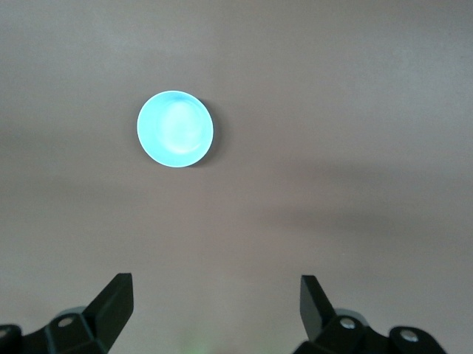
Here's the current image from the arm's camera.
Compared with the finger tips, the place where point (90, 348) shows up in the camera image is lower.
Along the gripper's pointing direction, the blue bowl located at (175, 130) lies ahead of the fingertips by 337 mm.
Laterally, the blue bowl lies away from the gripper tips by 93 mm left.
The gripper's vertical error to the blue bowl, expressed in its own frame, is 103 mm up.
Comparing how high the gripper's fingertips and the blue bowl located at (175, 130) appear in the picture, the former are lower.
